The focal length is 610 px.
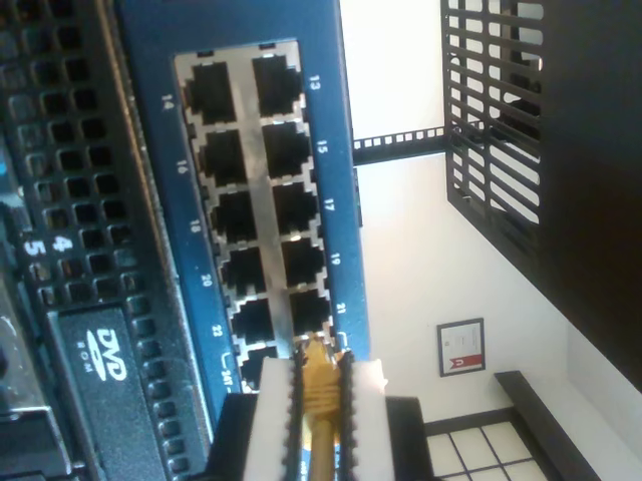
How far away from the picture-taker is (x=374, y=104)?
2.961m

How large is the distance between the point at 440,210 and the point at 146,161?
11.465 feet

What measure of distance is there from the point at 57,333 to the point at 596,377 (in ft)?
14.350

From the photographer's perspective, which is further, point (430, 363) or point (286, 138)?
point (430, 363)

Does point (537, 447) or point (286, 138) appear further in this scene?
point (537, 447)

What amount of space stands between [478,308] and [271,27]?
409.6 cm

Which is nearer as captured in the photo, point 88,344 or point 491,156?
point 88,344

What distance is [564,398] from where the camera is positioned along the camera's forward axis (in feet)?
13.989

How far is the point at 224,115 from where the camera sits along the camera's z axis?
131 millimetres

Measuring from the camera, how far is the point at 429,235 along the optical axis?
3650 mm

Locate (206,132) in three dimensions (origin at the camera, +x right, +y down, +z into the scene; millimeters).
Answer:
(-26, -23, 131)

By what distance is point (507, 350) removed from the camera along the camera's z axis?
14.415ft

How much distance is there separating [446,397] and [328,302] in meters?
4.588

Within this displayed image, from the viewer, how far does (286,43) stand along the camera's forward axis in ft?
0.414

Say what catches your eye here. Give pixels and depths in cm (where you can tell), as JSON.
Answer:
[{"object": "cable", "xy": [318, 402]}, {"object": "switch", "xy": [241, 60], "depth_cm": 12.6}, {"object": "port block", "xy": [255, 201], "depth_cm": 13.8}]

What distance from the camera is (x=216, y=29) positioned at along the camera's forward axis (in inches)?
4.84

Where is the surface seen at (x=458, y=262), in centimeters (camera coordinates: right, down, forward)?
(81.1, 15.0, 380.3)

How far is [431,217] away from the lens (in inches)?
140.61
